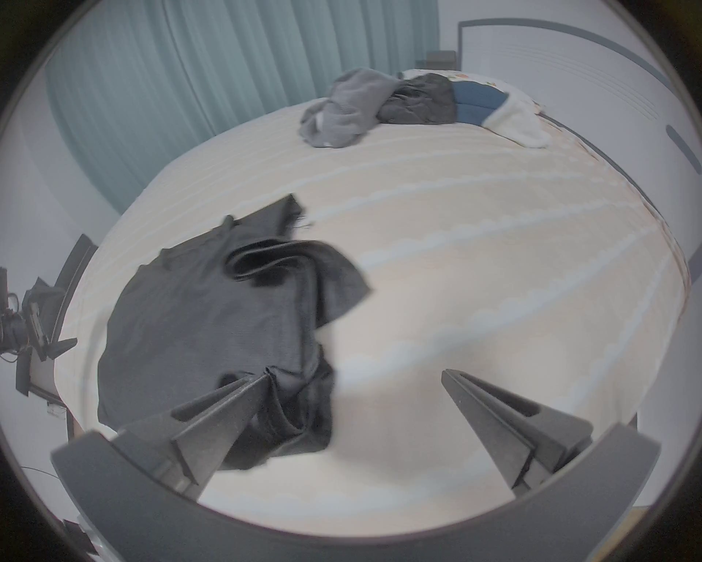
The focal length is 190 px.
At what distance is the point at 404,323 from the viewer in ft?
0.381

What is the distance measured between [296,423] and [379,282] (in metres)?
0.102

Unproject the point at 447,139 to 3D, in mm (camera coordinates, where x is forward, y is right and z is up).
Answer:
(253, 164, 240)

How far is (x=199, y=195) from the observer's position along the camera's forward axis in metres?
0.291

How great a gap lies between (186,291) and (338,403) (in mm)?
164

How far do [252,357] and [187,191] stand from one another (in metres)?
0.470

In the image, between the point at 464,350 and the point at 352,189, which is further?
the point at 352,189

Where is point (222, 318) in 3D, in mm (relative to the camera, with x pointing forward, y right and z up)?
(122, -94, -27)

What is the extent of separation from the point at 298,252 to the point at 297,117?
0.682 meters

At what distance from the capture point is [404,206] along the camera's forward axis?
173 millimetres

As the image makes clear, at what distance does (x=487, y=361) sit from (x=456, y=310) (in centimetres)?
3.8

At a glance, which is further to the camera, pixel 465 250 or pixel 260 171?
pixel 260 171

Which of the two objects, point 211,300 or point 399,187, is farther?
point 399,187

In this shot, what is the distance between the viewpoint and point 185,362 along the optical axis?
0.110m

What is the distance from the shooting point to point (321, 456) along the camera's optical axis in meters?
0.081

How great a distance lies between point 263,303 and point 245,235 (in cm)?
8.0

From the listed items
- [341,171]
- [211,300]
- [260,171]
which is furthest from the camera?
[260,171]

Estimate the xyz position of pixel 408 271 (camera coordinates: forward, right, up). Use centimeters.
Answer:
(13.5, 4.2, 0.7)

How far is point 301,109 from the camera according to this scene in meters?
0.622

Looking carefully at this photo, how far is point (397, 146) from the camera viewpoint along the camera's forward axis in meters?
0.252

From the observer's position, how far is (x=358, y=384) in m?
0.101

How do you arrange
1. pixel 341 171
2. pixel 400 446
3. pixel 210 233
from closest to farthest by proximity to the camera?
pixel 400 446 → pixel 210 233 → pixel 341 171

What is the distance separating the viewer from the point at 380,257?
14.6cm
